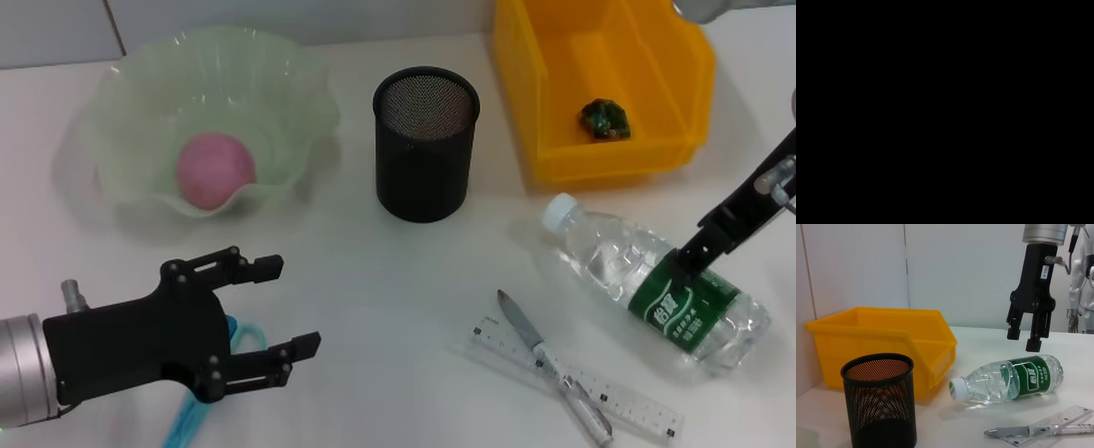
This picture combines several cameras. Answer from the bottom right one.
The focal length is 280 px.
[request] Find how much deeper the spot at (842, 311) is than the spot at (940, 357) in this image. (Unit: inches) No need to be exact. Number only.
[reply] 4
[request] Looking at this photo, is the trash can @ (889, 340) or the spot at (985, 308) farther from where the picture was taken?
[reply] spot at (985, 308)
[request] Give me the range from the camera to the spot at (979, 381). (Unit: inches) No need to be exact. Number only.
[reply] 17
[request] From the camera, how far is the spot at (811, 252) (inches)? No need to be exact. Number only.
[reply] 19
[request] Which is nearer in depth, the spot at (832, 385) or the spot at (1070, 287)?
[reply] spot at (832, 385)
